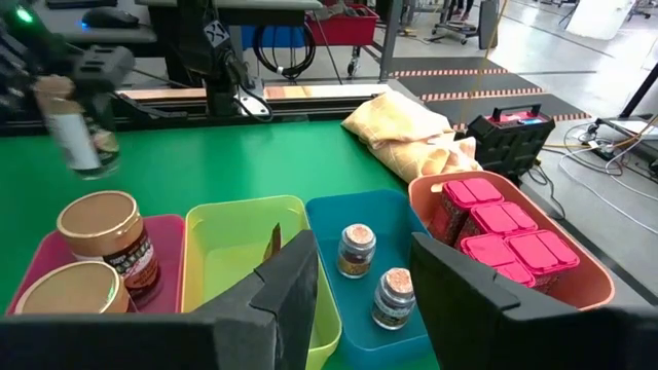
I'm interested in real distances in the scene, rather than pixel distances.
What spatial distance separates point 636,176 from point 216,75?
9.738ft

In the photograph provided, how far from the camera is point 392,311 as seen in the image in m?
0.327

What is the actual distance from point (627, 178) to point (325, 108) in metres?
2.638

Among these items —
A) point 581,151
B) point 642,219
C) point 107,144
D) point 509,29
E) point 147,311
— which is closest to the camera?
point 147,311

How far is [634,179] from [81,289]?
3107 mm

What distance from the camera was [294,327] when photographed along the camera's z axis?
0.239 ft

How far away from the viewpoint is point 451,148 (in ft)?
1.773

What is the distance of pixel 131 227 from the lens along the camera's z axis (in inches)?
11.16

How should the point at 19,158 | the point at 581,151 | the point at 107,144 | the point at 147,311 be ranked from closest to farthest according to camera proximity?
1. the point at 147,311
2. the point at 107,144
3. the point at 19,158
4. the point at 581,151

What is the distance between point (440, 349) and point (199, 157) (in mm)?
538

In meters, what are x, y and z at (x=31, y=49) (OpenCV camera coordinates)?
(-0.288, -0.130, 0.315)

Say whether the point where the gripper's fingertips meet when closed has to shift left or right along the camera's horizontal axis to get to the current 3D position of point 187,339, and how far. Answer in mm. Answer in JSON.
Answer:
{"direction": "left", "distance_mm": 26}

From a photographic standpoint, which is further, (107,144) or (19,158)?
(19,158)

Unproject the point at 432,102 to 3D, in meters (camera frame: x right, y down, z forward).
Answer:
(0.883, -0.769, 3.028)

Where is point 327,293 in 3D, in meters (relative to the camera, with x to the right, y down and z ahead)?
(-0.007, 0.098, 0.308)

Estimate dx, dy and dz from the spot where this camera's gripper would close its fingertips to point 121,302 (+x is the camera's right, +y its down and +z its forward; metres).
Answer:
(-0.162, 0.064, 0.126)

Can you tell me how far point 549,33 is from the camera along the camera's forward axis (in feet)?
16.922

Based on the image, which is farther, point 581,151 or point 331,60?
point 331,60

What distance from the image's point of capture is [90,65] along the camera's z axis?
1.057ft

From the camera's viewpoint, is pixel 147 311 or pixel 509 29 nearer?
pixel 147 311

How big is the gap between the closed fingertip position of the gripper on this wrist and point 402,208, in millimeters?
326

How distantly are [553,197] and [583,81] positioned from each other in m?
2.571

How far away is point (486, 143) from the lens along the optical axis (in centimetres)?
183.7

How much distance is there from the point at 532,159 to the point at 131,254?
7.623 ft

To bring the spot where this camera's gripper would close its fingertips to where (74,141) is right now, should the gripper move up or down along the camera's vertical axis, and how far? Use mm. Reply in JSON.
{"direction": "up", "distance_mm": 72}

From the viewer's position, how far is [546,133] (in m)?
1.998

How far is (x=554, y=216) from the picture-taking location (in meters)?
1.934
